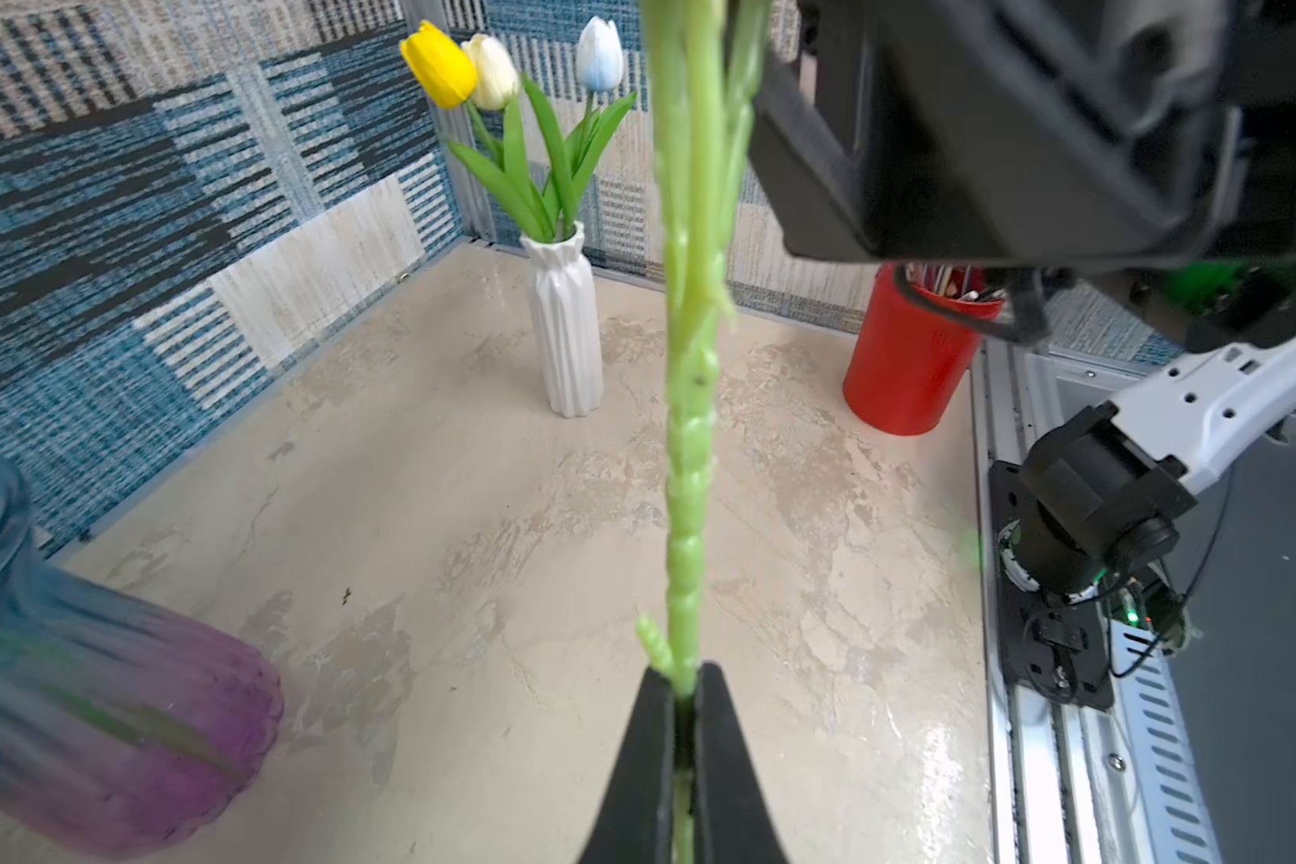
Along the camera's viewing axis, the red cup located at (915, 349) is 477 mm out.
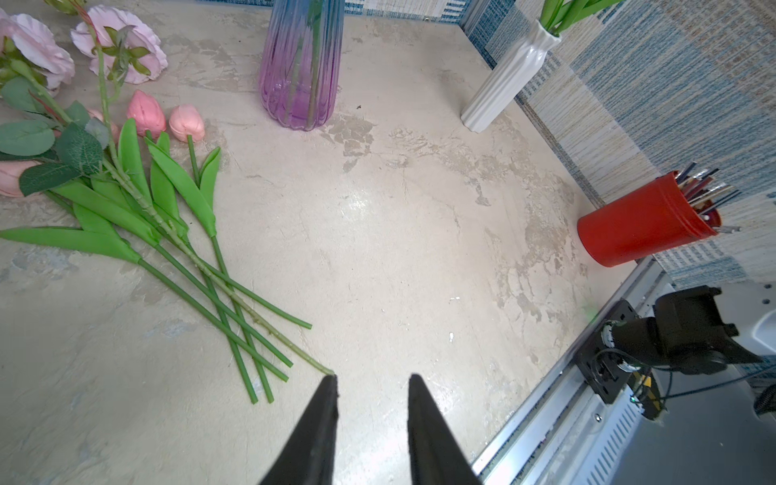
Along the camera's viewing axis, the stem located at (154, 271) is 256 mm out.
